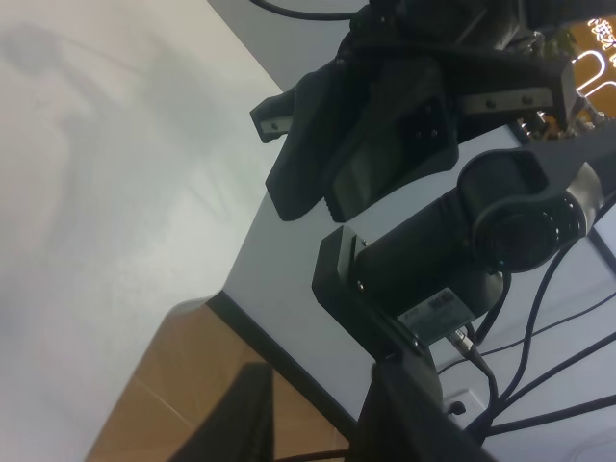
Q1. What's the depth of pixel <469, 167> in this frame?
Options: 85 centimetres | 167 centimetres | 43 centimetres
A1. 43 centimetres

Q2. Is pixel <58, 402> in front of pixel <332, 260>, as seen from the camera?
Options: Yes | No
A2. Yes

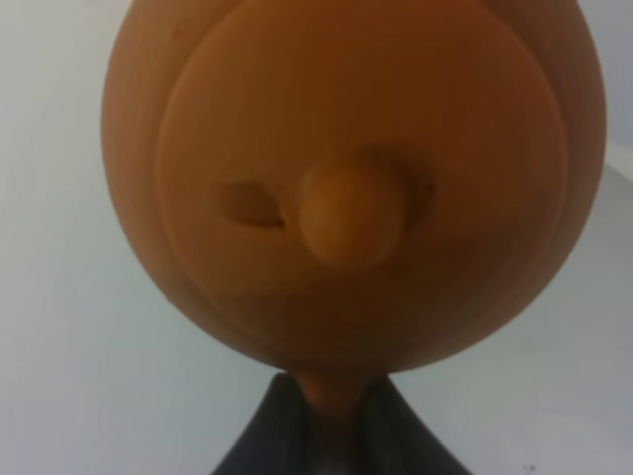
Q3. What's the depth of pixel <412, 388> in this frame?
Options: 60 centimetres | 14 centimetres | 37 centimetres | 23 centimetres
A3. 23 centimetres

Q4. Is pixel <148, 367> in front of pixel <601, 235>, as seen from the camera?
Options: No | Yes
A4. No

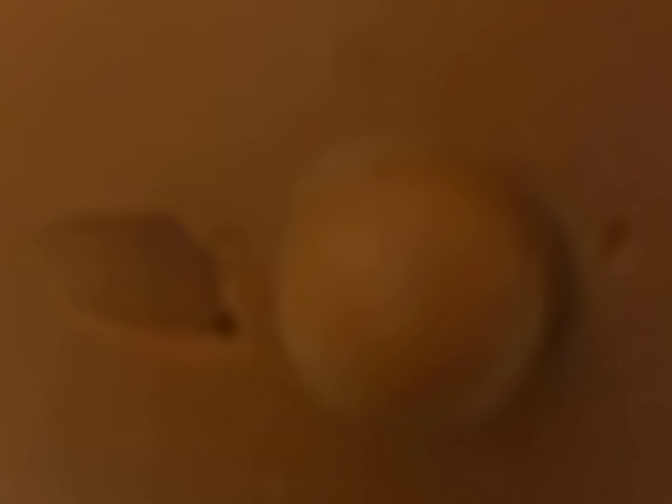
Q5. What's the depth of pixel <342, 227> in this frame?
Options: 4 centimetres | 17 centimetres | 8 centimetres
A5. 8 centimetres

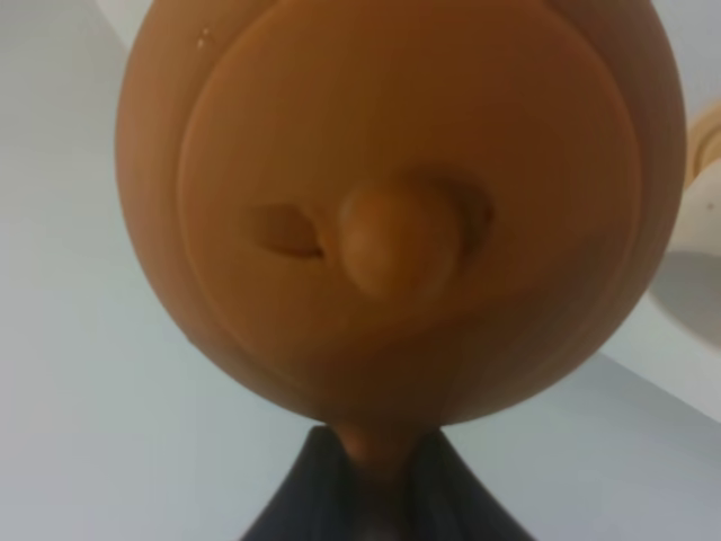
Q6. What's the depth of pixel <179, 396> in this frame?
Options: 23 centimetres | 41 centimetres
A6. 41 centimetres

